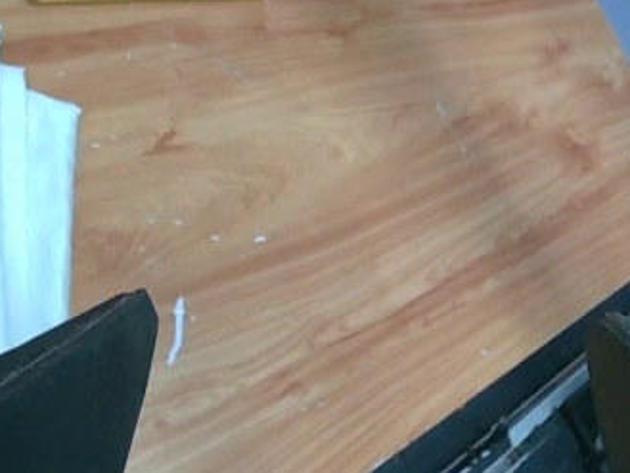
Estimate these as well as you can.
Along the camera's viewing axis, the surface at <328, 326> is sixteen inches out.
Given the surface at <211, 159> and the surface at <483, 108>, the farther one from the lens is the surface at <483, 108>.
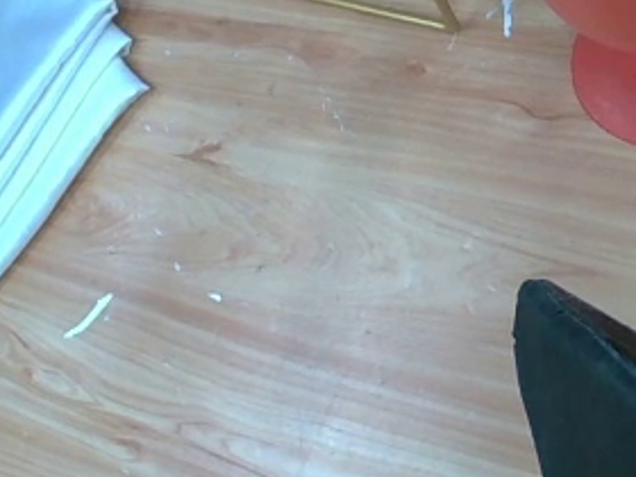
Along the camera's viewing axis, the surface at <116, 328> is seventeen inches out.
